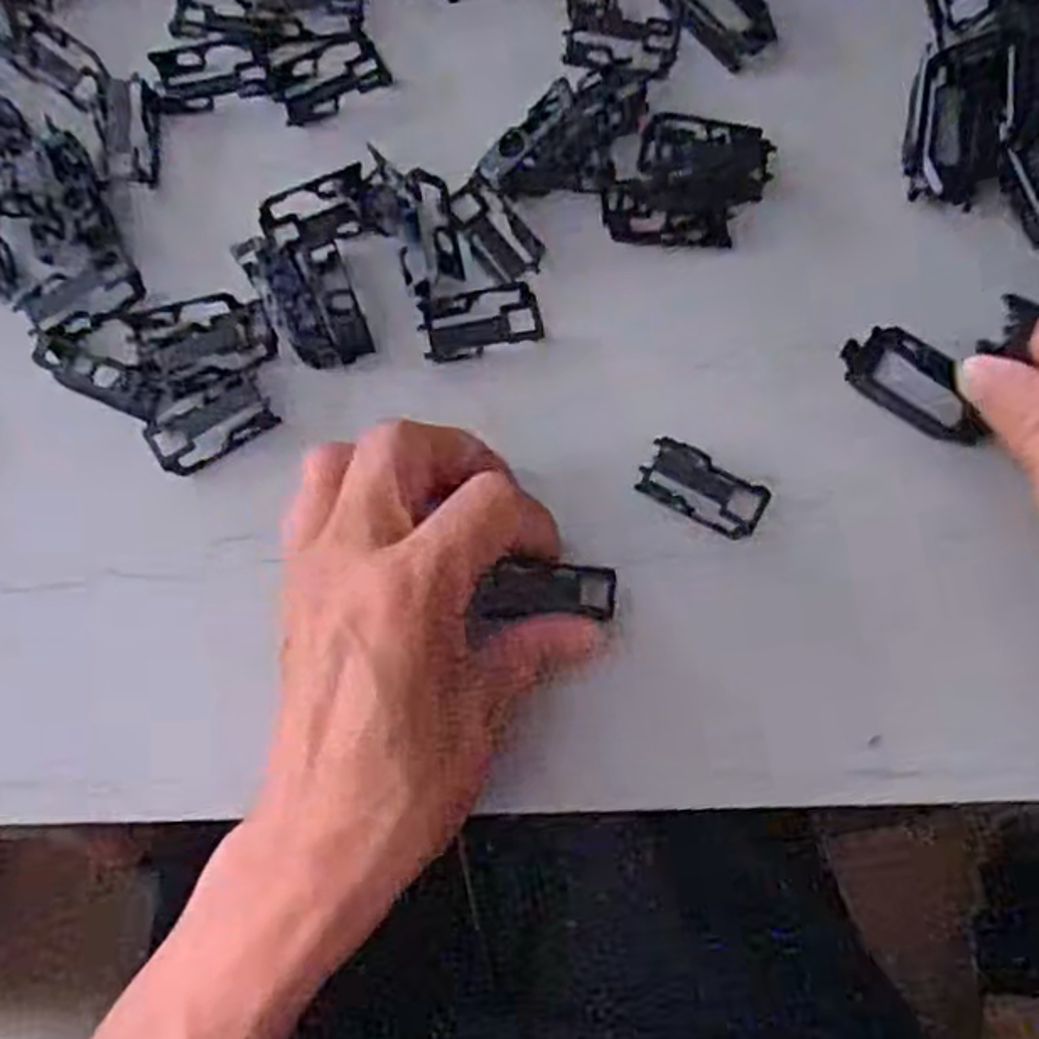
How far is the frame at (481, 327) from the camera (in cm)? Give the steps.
Edges: (419, 330), (539, 307)
Real size ≈ 4.1 cm
Size in the image = sqrt((539 - 419)^2 + (330 - 307)^2) = 122 px
Focal length ≈ 1020 px
Distance = focal length * real size / size in the image = 1020 * 4.1 / 122 = 34.3 cm
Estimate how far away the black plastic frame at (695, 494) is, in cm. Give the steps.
Edges: (642, 465), (757, 526)
Real size ≈ 4.3 cm
Size in the image = sqrt((757 - 642)^2 + (526 - 465)^2) = 130 px
Distance = focal length * real size / size in the image = 1020 * 4.3 / 130 = 33.7 cm
